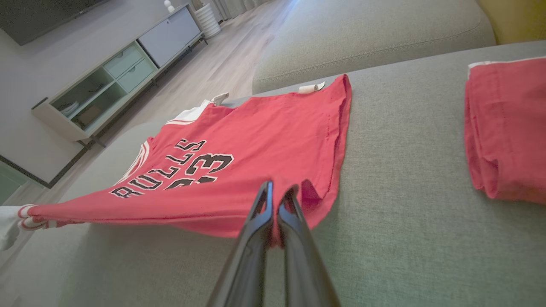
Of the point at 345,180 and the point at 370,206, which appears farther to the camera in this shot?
the point at 345,180

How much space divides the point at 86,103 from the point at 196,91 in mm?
898

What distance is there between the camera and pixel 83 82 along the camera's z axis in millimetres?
1743

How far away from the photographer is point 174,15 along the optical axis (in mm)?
2325

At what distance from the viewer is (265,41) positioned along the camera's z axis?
6.119 ft

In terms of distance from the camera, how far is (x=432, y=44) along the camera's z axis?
38.4 cm

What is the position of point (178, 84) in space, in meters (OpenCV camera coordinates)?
(-0.938, -0.855, 2.072)

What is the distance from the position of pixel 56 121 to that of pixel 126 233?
2.068 meters

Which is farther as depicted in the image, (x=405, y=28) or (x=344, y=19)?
(x=344, y=19)

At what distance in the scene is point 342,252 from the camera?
16.8 centimetres

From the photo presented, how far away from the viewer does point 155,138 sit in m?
0.428

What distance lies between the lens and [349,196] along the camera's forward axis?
193 millimetres

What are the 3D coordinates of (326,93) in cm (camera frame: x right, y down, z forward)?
(7.7, -11.2, 30.4)

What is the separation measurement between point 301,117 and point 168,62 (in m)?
2.562

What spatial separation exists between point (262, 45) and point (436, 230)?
206.0cm

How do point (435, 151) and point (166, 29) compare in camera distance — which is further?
point (166, 29)

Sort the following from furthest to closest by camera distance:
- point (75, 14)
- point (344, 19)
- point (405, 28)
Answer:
point (75, 14)
point (344, 19)
point (405, 28)

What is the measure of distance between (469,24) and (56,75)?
2631 millimetres

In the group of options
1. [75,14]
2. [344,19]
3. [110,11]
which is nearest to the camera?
[344,19]

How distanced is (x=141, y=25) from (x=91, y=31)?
1.932 feet

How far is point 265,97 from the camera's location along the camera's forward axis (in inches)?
13.72

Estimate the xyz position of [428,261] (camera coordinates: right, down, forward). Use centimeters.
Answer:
(10.9, 6.4, 14.4)

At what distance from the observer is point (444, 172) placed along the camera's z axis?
0.573 feet
